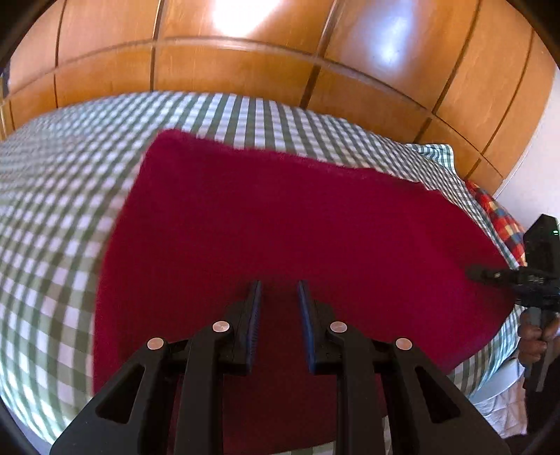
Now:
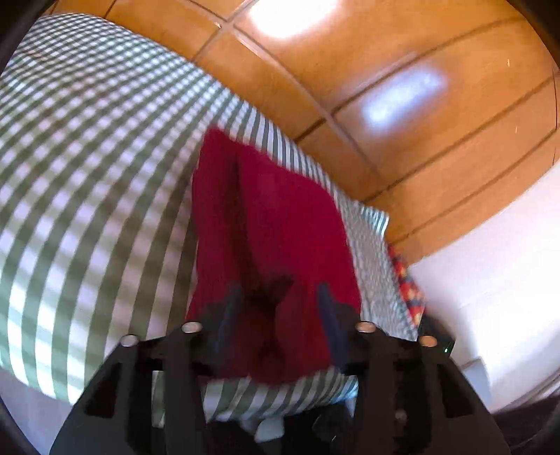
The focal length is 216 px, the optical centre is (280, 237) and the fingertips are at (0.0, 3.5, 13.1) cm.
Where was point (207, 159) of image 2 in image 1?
[153, 171]
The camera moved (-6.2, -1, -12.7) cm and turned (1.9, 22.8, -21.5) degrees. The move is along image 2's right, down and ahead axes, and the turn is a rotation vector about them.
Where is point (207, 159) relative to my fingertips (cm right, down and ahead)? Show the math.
Same point in image 1: (153, 171)
Lens distortion: too large to triangulate
Depth by eye ≈ 23.2 cm
Right of the camera ≈ -8.6 cm
Down from the camera ≈ -9.2 cm
Offset = (right, down, depth) - fingertips = (-8.6, -9.2, 23.2) - (0.0, 3.5, 13.1) = (-8.6, -12.7, 10.1) cm
If I closed now, would that point be between the fingertips? no
